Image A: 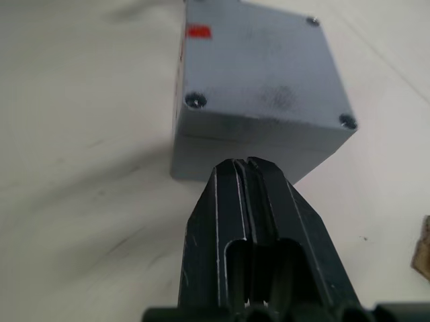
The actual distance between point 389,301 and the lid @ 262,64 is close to 12.7 centimeters.
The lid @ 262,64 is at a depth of 10.4 centimeters.
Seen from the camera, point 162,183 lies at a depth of 12.9 centimeters.
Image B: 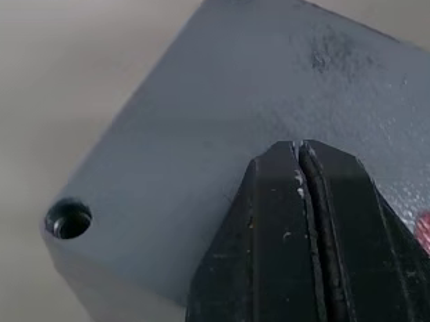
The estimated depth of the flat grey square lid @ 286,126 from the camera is 10.8 centimeters.
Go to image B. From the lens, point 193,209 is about 9.8 centimeters away.
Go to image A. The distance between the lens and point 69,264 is 10.3 centimeters.
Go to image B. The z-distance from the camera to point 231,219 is 8.3 centimeters.
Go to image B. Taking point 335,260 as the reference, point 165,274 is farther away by 2.5 centimeters.
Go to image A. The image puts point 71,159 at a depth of 12.4 centimeters.
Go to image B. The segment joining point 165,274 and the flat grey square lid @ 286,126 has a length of 3.8 centimeters.
